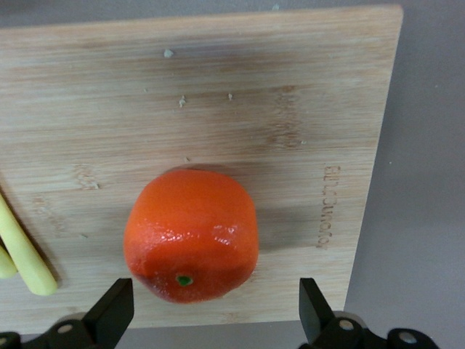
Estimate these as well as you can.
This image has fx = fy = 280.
(1) With the cutting board at 283,89 as the goal, is the required motion of the orange at 191,233 to the left or to the right in the image?
Solution: right
(2) To get to the cutting board at 283,89, what vertical direction in the photo does the orange at 191,233 need to move in?
Solution: up
